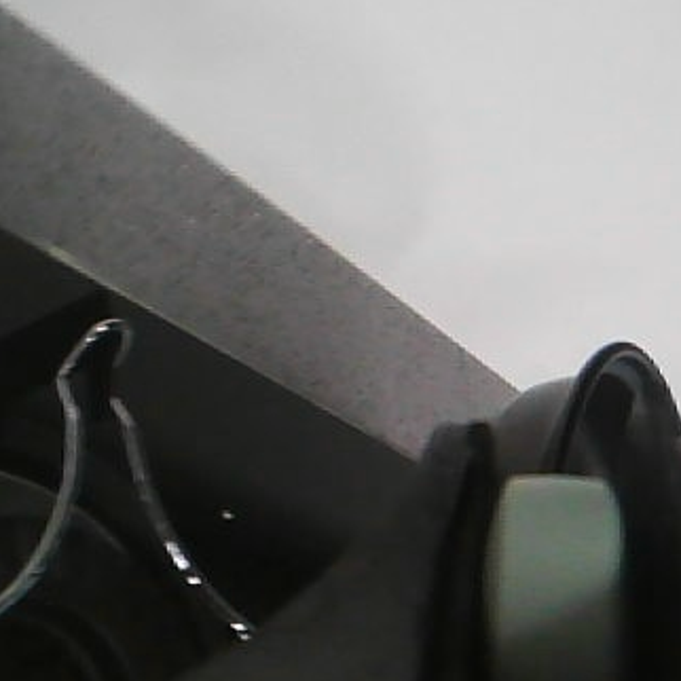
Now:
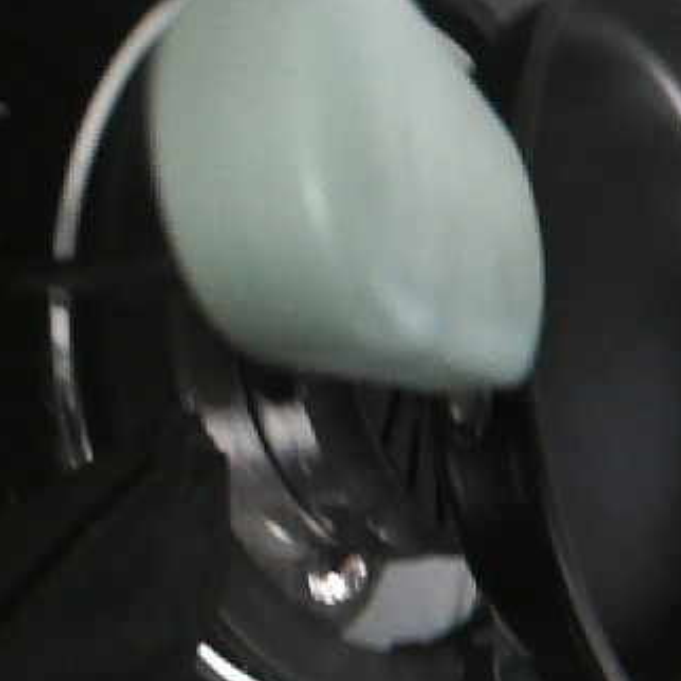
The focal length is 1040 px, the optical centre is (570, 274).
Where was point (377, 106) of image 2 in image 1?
out of view
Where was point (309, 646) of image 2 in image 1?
out of view
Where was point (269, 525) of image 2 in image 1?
out of view
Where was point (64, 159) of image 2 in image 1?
out of view
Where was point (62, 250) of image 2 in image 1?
out of view
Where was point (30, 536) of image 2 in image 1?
on the gripper
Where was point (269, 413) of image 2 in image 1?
out of view
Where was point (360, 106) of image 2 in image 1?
out of view
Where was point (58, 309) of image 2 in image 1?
out of view
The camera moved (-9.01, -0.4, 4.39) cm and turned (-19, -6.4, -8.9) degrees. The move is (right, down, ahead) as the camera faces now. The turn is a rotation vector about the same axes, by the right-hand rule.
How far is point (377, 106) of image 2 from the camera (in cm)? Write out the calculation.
In image 1: out of view, so can't triangulate
Estimated depth ≈ 6.8 cm
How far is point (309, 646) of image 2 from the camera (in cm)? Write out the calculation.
In image 1: out of view, so can't triangulate
Estimated depth ≈ 19.8 cm
